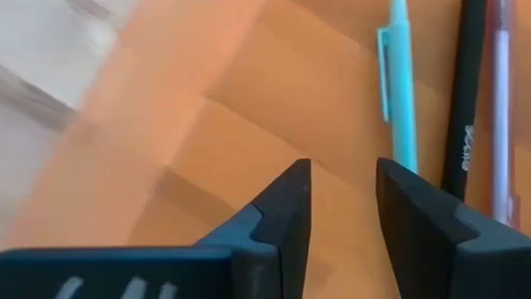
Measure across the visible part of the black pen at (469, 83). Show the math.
True size ≈ 1.0 cm
Endpoints: (452, 82), (479, 85)
Apparent size = √((479 − 452)² + (85 − 82)²) = 27 px
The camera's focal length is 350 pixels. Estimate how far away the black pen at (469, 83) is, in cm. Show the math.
Depth = focal length × true size / apparent size = 350 × 1.0 / 27 = 13.0 cm
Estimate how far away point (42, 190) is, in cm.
14.8
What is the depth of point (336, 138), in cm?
15.0
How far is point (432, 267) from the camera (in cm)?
6.8
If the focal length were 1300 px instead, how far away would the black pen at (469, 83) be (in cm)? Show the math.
Depth = focal length × true size / apparent size = 1300 × 1.0 / 27 = 48.1 cm
